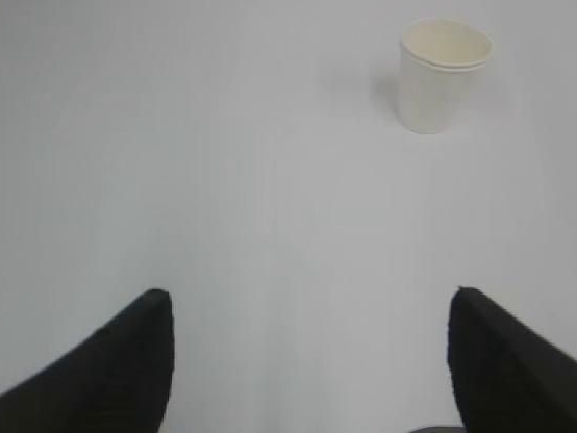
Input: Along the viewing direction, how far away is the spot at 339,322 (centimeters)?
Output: 36.4 cm
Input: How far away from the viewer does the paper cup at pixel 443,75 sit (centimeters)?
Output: 42.3 cm
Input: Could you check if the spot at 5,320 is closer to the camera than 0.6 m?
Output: yes
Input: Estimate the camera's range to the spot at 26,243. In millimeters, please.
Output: 397 mm
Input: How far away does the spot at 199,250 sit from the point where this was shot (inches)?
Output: 15.6 in
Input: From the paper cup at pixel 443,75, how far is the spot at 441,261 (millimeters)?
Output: 156 mm
